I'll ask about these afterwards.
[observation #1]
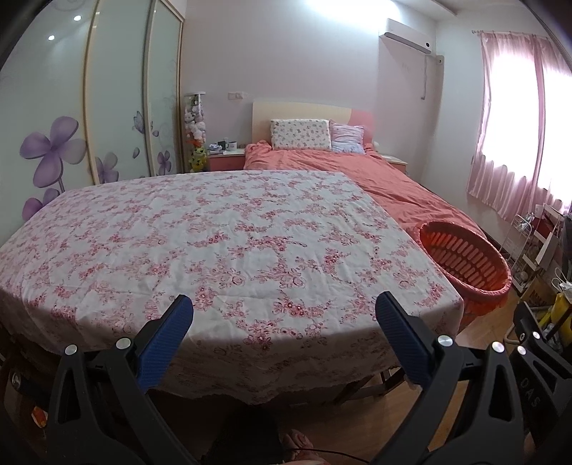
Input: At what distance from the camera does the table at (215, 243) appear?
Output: ~335 millimeters.
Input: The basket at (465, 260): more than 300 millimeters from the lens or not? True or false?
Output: True.
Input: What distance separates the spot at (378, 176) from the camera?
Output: ~1662 millimeters.
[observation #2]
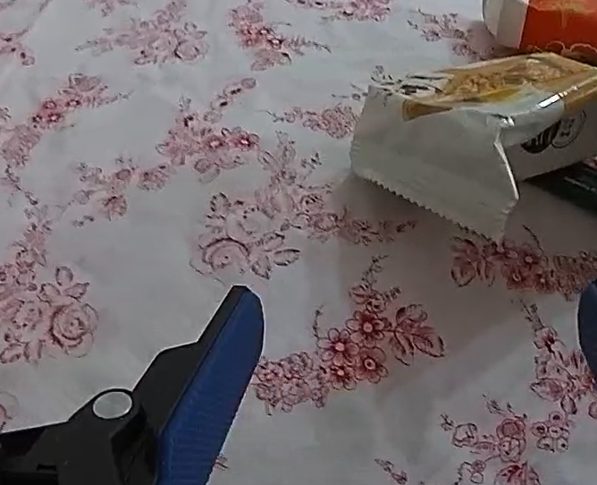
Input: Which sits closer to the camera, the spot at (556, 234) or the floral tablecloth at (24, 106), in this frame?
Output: The spot at (556, 234).
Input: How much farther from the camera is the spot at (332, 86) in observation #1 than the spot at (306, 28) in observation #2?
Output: 1942 millimeters.
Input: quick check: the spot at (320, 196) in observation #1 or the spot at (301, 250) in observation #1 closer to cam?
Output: The spot at (301, 250) in observation #1.
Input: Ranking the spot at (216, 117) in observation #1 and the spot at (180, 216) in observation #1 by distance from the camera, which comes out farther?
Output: The spot at (216, 117) in observation #1.
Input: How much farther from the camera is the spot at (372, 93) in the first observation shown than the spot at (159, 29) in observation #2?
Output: 2008 millimeters.
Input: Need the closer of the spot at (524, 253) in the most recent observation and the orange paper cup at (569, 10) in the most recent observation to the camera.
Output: The spot at (524, 253) in the most recent observation.
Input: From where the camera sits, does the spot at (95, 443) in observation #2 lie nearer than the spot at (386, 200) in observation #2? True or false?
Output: True.
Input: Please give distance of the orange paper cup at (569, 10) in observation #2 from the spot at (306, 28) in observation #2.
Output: ~131 millimeters.
